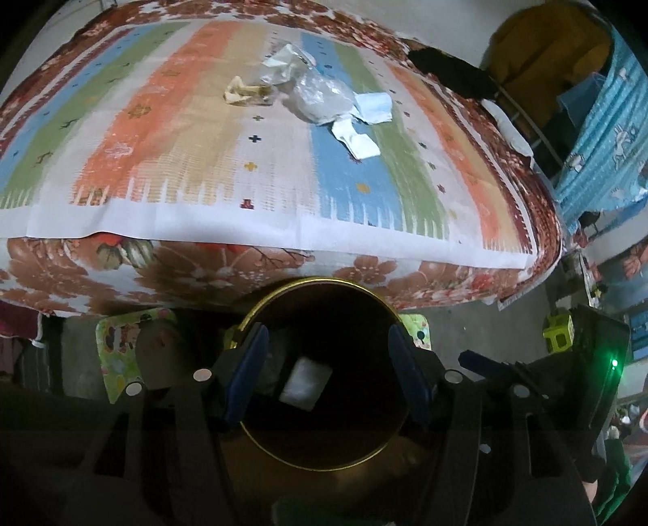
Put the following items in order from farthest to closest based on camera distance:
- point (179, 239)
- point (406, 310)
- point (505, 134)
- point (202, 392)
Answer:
1. point (505, 134)
2. point (406, 310)
3. point (179, 239)
4. point (202, 392)

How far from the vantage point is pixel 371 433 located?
0.921 ft

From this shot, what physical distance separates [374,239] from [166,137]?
0.983 feet

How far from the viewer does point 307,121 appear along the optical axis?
339 millimetres

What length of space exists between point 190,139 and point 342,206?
211mm

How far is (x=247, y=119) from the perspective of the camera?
0.296 m

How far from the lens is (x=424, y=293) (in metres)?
0.492

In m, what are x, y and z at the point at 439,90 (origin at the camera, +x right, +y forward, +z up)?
(0.484, 0.796, 0.769)

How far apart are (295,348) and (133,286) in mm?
285

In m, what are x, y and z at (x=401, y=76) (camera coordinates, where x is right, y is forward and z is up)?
(0.259, 0.661, 0.678)

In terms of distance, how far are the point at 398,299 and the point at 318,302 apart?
21.2cm

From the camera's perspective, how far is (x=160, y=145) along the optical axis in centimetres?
22.5

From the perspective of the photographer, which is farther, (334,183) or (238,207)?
(334,183)

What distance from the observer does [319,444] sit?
0.271 meters

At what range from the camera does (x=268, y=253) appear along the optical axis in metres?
0.261

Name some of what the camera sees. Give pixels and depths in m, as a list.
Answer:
- striped bed [203, 162]: 0.238 m
- gold-rimmed bin [319, 284]: 0.307 m

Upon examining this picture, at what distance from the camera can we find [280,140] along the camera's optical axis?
297 mm

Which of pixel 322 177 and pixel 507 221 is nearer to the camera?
pixel 322 177
